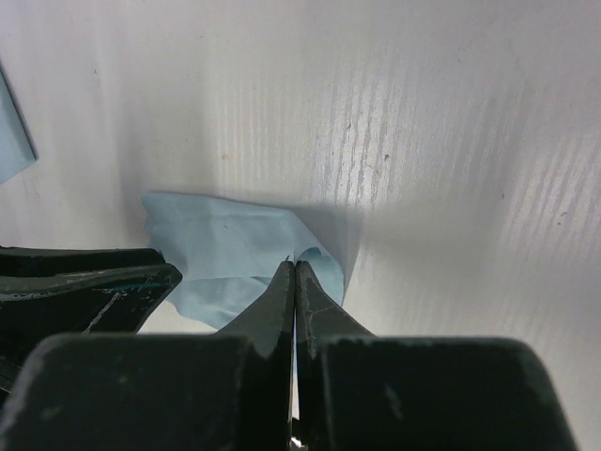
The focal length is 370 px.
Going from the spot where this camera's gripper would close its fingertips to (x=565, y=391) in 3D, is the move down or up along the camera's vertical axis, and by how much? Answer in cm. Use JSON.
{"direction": "down", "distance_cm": 4.8}

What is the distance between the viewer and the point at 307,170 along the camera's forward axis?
0.558ft

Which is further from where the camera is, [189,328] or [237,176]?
[189,328]

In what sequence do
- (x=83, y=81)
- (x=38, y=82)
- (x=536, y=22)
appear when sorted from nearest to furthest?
(x=536, y=22) → (x=83, y=81) → (x=38, y=82)

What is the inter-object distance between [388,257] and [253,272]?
0.240ft

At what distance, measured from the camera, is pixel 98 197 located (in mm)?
252

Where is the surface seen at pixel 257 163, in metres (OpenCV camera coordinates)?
(-0.021, -0.032, 0.182)

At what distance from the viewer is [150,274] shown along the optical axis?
19.8 centimetres

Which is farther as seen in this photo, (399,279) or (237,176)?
(237,176)

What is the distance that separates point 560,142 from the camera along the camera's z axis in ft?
0.402

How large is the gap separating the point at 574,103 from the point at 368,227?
0.085 metres

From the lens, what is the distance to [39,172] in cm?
27.8

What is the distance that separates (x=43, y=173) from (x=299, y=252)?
0.735ft

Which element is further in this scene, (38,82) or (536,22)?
(38,82)

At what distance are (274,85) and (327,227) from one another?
0.069 metres

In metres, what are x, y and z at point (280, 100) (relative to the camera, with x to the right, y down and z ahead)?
(-0.009, -0.058, 0.167)

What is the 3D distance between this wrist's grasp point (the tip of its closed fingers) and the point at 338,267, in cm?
3.3

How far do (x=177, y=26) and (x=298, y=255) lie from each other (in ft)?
0.426

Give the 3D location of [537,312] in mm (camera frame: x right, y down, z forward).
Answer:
(91, 33, 140)

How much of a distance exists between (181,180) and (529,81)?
0.171 m

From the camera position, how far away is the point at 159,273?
202 millimetres

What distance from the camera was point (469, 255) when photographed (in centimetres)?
14.6

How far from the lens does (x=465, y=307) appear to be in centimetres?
15.3

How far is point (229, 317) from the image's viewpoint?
0.713ft

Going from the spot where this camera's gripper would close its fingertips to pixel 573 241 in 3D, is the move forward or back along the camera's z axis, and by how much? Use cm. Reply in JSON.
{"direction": "back", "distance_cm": 2.1}

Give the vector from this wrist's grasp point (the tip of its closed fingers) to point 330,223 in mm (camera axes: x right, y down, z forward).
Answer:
(16, -18, 22)

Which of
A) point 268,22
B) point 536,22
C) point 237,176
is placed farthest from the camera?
point 237,176
